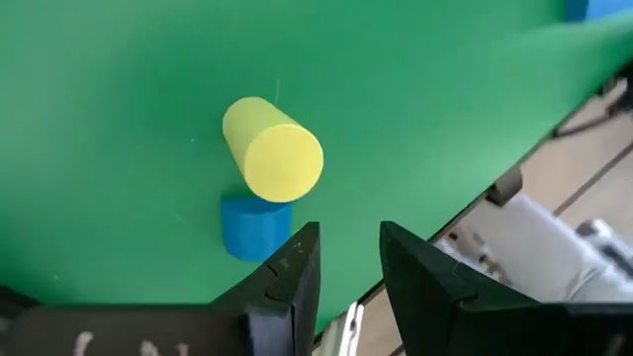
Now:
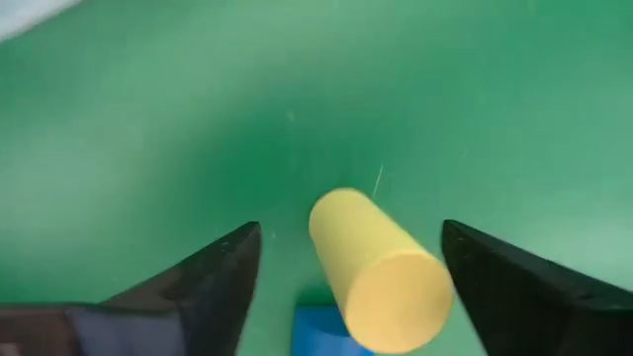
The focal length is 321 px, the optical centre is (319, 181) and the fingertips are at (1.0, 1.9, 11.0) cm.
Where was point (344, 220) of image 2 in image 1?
[244, 116]
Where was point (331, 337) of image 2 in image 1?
[253, 216]
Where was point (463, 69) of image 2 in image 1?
out of view
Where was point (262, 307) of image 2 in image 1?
[194, 206]
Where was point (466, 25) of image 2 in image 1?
out of view
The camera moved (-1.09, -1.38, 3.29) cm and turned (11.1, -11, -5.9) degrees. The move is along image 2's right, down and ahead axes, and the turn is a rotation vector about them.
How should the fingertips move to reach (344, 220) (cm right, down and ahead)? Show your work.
Same point in image 1: (244, 116)
Lens distortion: small
Corrected for the turn = (244, 116) rotated by (-11.1, 11, 5.9) degrees = (311, 176)
Disparity in y = 176 − 220 = -44 px
Pixels from centre = 176 − 181 = -5 px
Depth = (focal length × move down − pixels from centre × move ahead) / disparity = (321 × (-1.38) − (-5) × 3.29) / (-44) = (-442.98 − (-16.45)) / (-44) = -426.53 / (-44) = 9.7 cm
Right of the camera = (x − centre x) × depth / focal length = (344 − 319) × 9.7 / 321 = 0.8 cm
Down from the camera = (y − centre y) × depth / focal length = (220 − 181) × 9.7 / 321 = 1.2 cm
Offset = (right, down, depth) − fingertips = (0.8, 1.2, 9.7) − (1.0, 1.9, 11.0) = (-0.2, -0.7, -1.3) cm
Between the fingers? maybe
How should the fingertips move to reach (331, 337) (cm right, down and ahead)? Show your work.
Same point in image 1: (253, 216)
Lens distortion: small
Corrected for the turn = (253, 216) rotated by (-11.1, 11, 5.9) degrees = (308, 276)
Disparity in y = 276 − 337 = -61 px
Pixels from centre = 276 − 181 = 95 px
Depth = (focal length × move down − pixels from centre × move ahead) / disparity = (321 × (-1.38) − 95 × 3.29) / (-61) = (-442.98 − 312.55) / (-61) = -755.53 / (-61) = 12.4 cm
Right of the camera = (x − centre x) × depth / focal length = (331 − 319) × 12.4 / 321 = 0.5 cm
Down from the camera = (y − centre y) × depth / focal length = (337 − 181) × 12.4 / 321 = 6.0 cm
Offset = (right, down, depth) − fingertips = (0.5, 6.0, 12.4) − (1.0, 1.9, 11.0) = (-0.5, 4.1, 1.4) cm
Between the fingers? no
